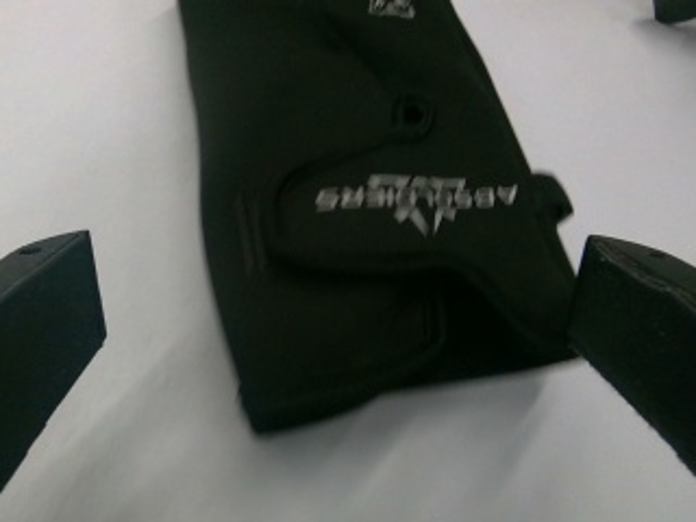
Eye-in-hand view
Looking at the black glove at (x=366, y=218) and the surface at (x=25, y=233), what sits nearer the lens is the black glove at (x=366, y=218).
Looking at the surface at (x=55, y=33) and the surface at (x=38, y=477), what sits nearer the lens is the surface at (x=38, y=477).
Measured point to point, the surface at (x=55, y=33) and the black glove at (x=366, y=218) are 6.1 inches apart.
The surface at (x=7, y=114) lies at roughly 5.9 inches from the camera.
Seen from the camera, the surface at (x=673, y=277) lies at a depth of 2.7 inches.
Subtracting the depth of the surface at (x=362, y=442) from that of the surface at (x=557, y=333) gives -1.2 inches.
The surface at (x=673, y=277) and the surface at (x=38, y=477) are 5.4 inches apart.
